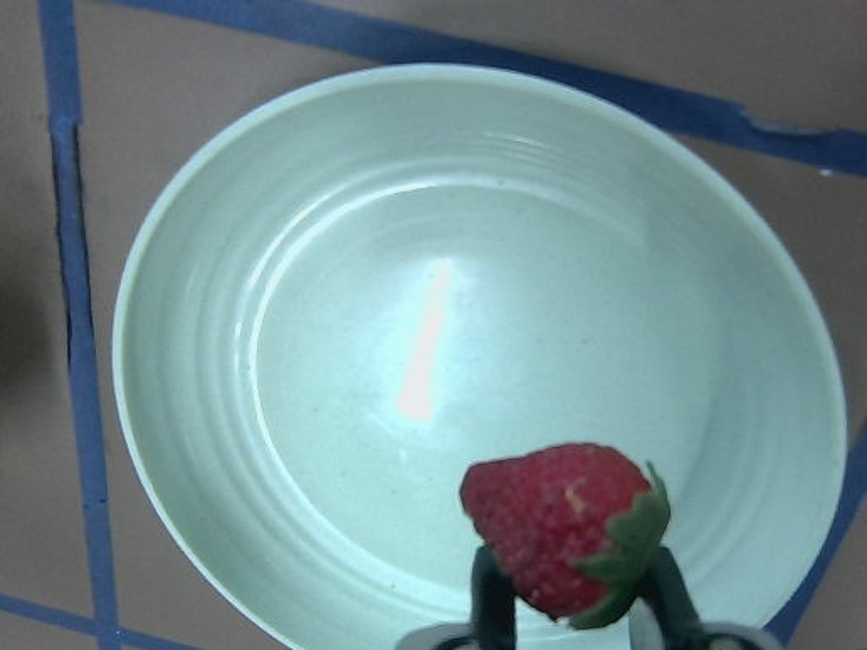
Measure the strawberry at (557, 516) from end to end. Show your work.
Actual size ≈ 3.1 cm
Endpoints: (522, 597), (590, 444)
Size in the image = √((590 − 522)² + (597 − 444)²) = 167 px
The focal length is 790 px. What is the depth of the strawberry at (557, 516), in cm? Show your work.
Depth = focal length × actual size / size in the image = 790 × 3.1 / 167 = 14.7 cm
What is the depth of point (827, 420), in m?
0.20
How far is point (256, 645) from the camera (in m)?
0.30
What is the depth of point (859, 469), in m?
0.23
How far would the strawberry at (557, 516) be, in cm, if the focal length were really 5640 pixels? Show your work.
Depth = focal length × actual size / size in the image = 5640 × 3.1 / 167 = 104.7 cm
